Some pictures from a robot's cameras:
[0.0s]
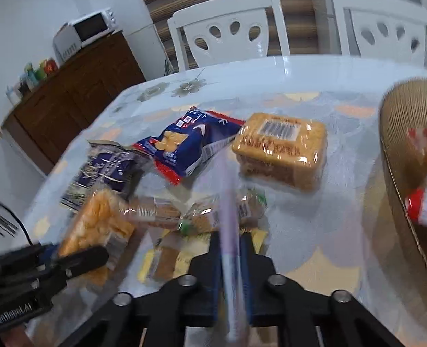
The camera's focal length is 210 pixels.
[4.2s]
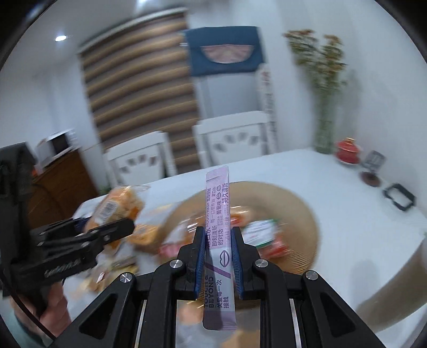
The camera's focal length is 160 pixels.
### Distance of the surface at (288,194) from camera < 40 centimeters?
yes

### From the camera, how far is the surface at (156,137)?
approx. 74.1 centimeters

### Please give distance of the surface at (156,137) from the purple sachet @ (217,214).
approx. 72.7 centimeters

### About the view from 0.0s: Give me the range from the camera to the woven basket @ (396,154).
approx. 8.1 centimeters

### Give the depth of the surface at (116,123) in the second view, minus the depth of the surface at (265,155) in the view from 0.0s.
133.0 centimeters

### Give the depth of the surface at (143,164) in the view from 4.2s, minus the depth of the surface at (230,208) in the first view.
64.4 centimeters

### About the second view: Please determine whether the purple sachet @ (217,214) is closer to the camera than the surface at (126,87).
yes

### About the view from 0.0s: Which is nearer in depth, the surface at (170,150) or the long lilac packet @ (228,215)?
the long lilac packet @ (228,215)

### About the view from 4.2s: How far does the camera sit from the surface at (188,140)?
approx. 173.3 centimeters

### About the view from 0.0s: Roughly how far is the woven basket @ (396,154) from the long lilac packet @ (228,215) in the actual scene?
approx. 10.4 centimeters

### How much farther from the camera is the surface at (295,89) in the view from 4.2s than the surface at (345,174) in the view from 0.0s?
37.2 centimeters

